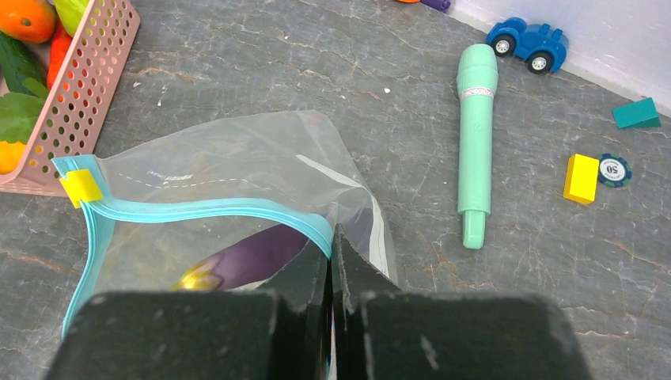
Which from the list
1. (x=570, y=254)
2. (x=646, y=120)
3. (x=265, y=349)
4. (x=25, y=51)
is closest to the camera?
(x=265, y=349)

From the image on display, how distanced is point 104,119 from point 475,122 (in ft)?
1.45

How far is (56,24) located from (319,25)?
333 mm

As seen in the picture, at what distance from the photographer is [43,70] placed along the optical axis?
0.42 m

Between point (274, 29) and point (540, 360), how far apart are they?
1.653 ft

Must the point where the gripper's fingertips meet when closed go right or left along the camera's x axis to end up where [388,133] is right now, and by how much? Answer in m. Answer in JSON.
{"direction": "right", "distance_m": 0.067}

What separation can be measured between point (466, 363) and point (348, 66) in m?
0.45

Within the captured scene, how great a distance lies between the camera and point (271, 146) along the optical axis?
1.317 feet

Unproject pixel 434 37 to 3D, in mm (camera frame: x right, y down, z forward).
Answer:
(133, -203, 450)

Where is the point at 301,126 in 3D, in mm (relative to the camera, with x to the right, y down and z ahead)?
(-39, -77, 409)

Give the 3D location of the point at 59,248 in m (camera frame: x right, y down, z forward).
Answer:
(-0.301, 0.063, 0.372)

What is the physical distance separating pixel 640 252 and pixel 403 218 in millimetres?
242

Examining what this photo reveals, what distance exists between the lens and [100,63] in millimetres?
408

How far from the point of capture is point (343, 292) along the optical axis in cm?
7.7

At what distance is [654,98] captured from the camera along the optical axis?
15.97 inches

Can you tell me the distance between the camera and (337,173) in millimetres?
382

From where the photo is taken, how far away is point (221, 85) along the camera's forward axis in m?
0.44

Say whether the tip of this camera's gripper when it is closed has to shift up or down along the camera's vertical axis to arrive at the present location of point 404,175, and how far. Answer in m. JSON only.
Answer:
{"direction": "up", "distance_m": 0.034}

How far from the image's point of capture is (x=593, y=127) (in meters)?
0.40

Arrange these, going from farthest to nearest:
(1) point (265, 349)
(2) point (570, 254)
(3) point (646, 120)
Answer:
(3) point (646, 120) > (2) point (570, 254) > (1) point (265, 349)

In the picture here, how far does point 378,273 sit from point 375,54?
0.41 m

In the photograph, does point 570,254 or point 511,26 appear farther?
point 511,26

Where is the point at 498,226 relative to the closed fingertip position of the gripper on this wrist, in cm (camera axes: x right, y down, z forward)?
(17.6, 2.1, 21.3)

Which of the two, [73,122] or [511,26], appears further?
[511,26]

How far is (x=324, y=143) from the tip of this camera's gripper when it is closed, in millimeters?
262

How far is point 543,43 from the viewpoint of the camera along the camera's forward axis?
40.7 centimetres
